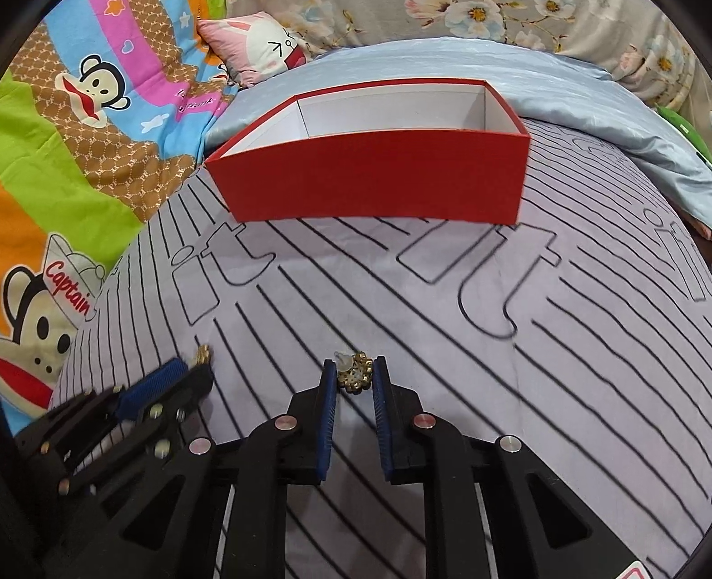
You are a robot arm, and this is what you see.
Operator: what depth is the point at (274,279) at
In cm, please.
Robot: approximately 17.8 centimeters
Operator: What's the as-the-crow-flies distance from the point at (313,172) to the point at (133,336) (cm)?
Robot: approximately 19.3 centimeters
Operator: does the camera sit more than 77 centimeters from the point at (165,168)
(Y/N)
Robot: N
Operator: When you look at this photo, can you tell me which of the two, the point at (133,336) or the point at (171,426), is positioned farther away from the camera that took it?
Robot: the point at (133,336)
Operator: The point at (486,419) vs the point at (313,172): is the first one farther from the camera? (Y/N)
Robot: N
